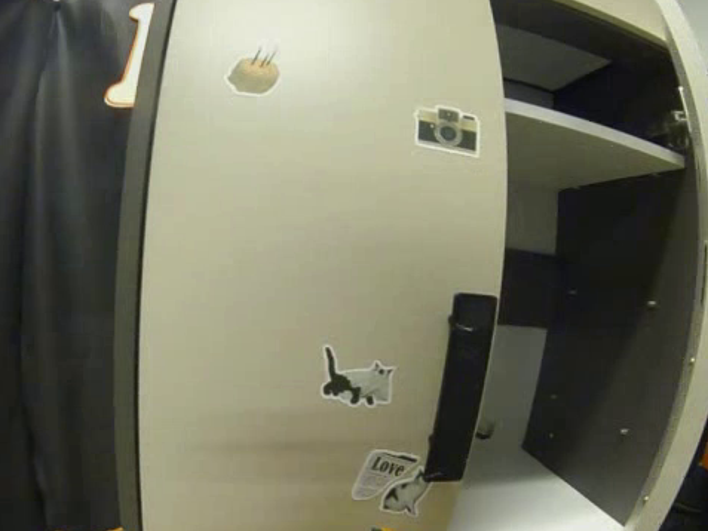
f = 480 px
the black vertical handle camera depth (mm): 288
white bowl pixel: Not visible
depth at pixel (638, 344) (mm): 474
